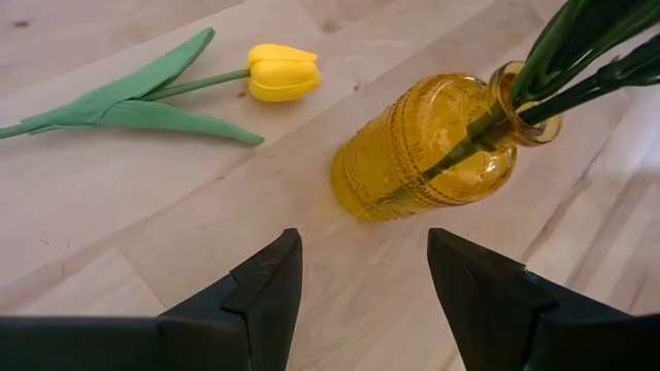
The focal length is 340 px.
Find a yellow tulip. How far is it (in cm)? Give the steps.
Pixel: (281, 72)
Endpoints: (250, 72), (320, 75)
Size in the image = √((320 - 250)² + (75 - 72)²) = 70 px
True size ≈ 4.3 cm
Depth = focal length × true size / size in the image = 340 × 4.3 / 70 = 20.9 cm
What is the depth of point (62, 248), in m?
0.163
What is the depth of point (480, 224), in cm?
26.4
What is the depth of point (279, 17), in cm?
23.7
